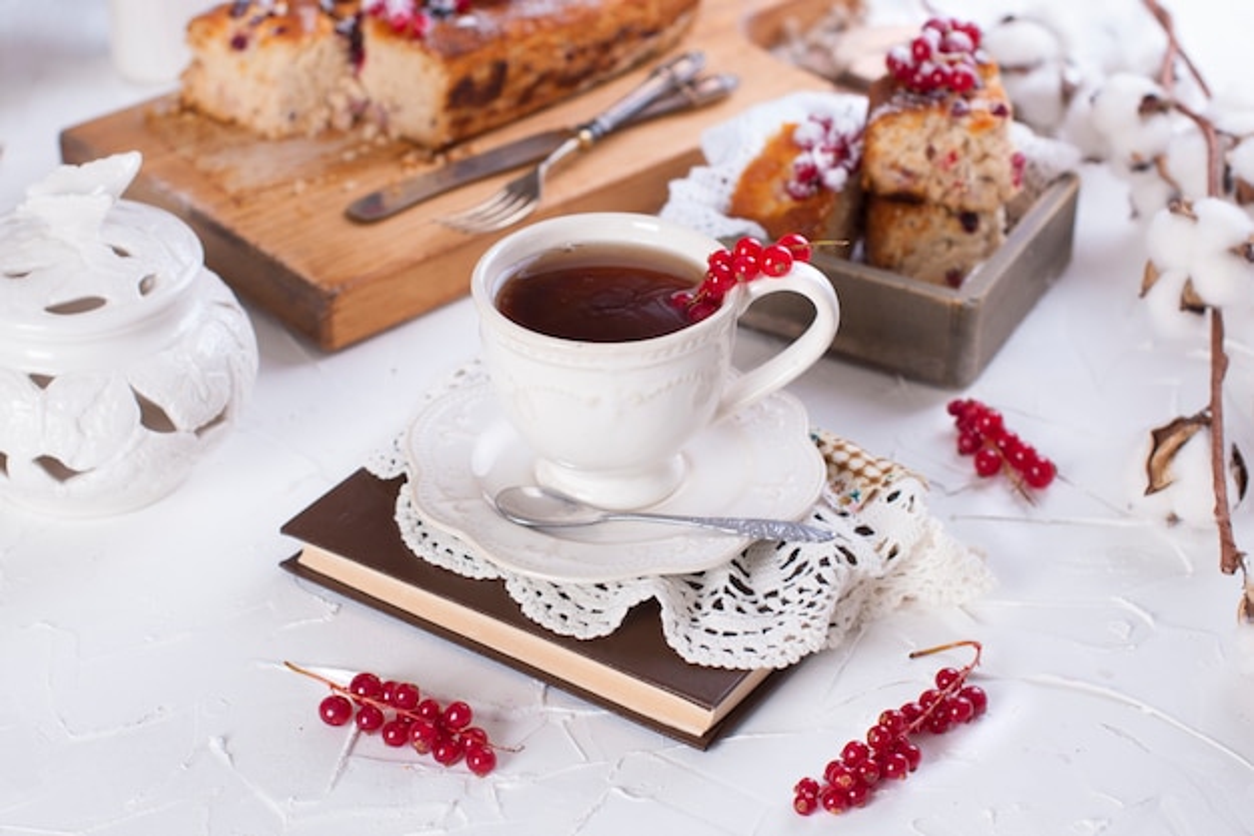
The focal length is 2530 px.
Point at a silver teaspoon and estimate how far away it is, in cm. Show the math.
Pixel: (585, 514)
Edge pixels: (493, 502), (834, 534)
Apparent size = √((834 - 493)² + (534 - 502)²) = 342 px
Real size ≈ 12.1 cm
Depth = focal length × real size / apparent size = 2530 × 12.1 / 342 = 89.5 cm
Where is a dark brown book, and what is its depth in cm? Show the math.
Pixel: (501, 626)
Edge pixels: (289, 522), (734, 718)
Apparent size = √((734 - 289)² + (718 - 522)²) = 486 px
Real size ≈ 16.7 cm
Depth = focal length × real size / apparent size = 2530 × 16.7 / 486 = 86.9 cm
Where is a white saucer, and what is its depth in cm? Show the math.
Pixel: (609, 550)
Edge pixels: (413, 490), (818, 490)
Apparent size = 818 - 413 = 405 px
Real size ≈ 14.5 cm
Depth = focal length × real size / apparent size = 2530 × 14.5 / 405 = 90.6 cm
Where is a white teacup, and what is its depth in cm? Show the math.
Pixel: (628, 381)
Edge pixels: (495, 385), (832, 333)
Apparent size = √((832 - 495)² + (385 - 333)²) = 341 px
Real size ≈ 11.7 cm
Depth = focal length × real size / apparent size = 2530 × 11.7 / 341 = 86.8 cm
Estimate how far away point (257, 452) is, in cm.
100.2
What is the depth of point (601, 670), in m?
0.85
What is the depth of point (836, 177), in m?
1.05
